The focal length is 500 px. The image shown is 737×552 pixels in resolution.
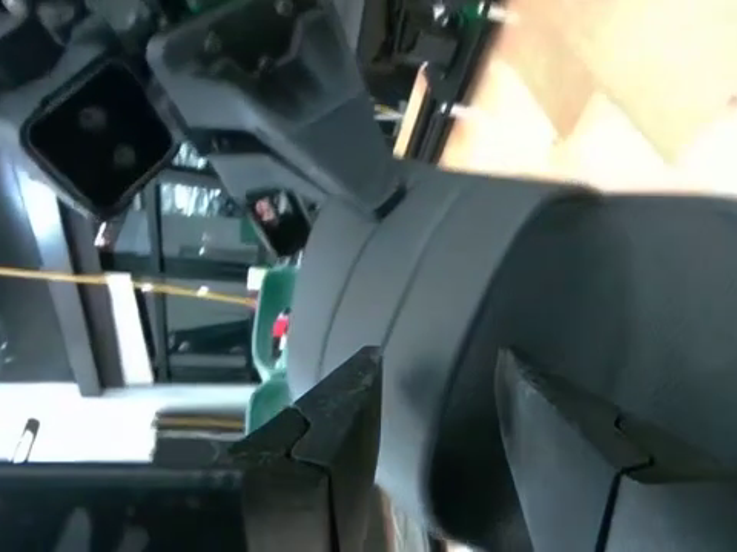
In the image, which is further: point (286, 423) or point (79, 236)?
point (79, 236)

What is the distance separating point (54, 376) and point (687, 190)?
4.89m

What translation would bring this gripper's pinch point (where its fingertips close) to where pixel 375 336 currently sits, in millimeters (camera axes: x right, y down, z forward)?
(-15, -5, 16)

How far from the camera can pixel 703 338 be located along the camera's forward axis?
0.255 feet

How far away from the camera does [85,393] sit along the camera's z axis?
4.36 metres

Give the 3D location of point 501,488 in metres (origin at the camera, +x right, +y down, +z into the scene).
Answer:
(0.029, 0.046, 0.105)

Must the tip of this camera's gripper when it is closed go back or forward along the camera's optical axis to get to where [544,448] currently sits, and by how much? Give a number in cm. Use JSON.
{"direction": "back", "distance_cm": 3.2}

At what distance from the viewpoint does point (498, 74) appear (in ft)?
1.58

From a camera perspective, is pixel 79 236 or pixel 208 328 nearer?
pixel 79 236

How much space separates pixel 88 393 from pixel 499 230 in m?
5.01

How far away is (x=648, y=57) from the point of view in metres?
0.29

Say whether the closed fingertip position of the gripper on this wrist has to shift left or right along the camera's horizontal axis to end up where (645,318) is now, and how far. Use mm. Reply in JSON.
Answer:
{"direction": "right", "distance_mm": 34}

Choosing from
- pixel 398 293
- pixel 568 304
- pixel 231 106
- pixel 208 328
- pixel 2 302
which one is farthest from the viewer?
pixel 208 328

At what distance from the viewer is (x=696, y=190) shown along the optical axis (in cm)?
25.5

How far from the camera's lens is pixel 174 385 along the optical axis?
4.80 metres

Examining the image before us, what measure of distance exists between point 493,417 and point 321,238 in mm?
74

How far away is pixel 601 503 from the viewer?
0.196 ft

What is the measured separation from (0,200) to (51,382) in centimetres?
159.2

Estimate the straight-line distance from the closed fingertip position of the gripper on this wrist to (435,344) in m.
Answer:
0.006

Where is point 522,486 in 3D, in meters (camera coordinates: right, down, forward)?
(0.027, 0.037, 0.086)

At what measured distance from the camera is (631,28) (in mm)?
309

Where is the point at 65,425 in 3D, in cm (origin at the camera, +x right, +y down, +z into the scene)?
(-239.0, 118.3, 402.7)

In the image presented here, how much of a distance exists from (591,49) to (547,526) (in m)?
0.36

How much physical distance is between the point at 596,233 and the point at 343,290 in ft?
0.22

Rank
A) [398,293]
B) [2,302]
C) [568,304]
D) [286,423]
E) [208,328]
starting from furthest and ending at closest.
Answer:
[208,328], [2,302], [398,293], [568,304], [286,423]

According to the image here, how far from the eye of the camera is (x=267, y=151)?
0.17m

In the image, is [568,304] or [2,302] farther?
[2,302]
